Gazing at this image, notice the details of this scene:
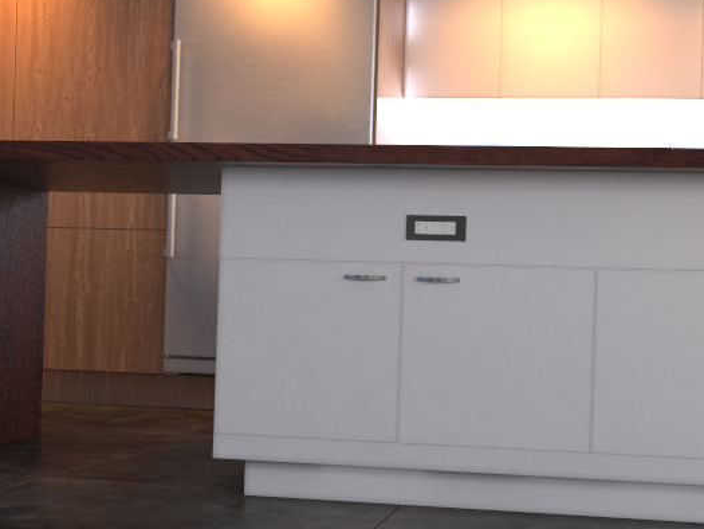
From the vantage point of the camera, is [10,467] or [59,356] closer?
[10,467]

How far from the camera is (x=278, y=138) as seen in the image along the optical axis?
543 cm

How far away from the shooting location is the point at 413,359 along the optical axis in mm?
3175

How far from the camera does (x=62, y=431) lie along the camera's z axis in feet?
15.3

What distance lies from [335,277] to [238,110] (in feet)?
7.93

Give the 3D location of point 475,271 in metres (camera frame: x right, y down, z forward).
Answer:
(0.33, 0.02, 3.14)

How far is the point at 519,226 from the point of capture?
10.2ft

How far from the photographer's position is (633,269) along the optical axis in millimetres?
3040

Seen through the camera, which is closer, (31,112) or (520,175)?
(520,175)

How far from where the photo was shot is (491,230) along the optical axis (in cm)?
313

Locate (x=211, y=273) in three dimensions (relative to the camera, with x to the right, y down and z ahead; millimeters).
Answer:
(-638, 41, 5502)

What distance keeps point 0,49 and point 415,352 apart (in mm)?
3483

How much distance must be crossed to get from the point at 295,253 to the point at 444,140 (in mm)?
2975

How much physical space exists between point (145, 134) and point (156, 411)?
1287mm

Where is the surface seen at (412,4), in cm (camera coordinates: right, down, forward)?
(30, -129, 593)

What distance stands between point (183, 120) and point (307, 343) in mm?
2568

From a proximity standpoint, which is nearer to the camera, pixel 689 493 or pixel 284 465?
pixel 689 493

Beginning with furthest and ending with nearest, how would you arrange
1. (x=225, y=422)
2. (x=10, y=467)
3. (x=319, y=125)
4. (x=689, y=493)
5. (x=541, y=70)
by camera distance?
(x=541, y=70)
(x=319, y=125)
(x=10, y=467)
(x=225, y=422)
(x=689, y=493)

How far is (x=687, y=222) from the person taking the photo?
118 inches

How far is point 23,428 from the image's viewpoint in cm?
443

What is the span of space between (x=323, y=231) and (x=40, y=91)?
2995mm

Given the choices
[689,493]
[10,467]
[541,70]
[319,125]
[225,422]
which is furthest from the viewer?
[541,70]

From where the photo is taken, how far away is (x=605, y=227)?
10.0ft
